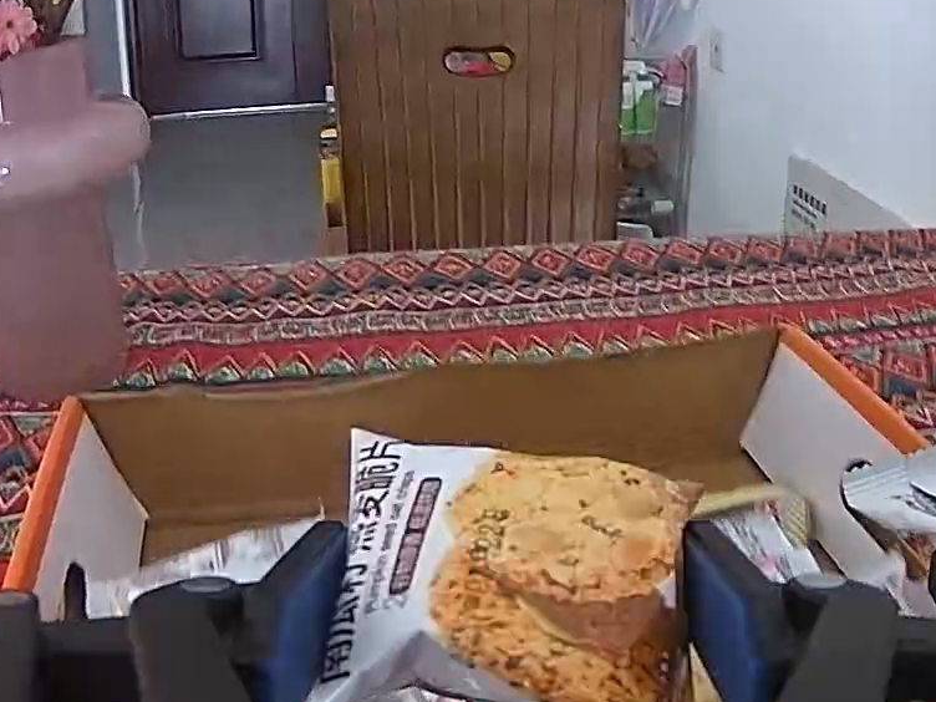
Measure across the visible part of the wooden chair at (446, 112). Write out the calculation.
Real size ≈ 37.2 cm
Endpoints: (338, 118), (619, 105)
Size in pixels = sqrt((619 - 338)^2 + (118 - 105)^2) = 281 px
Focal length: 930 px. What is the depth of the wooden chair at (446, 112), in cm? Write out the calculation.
Depth = focal length * real size / size in pixels = 930 * 37.2 / 281 = 123.1 cm
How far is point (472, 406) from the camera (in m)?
0.403
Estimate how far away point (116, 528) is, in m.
0.347
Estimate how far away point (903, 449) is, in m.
0.339
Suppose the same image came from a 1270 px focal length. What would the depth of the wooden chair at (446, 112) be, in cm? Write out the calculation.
Depth = focal length * real size / size in pixels = 1270 * 37.2 / 281 = 168.1 cm
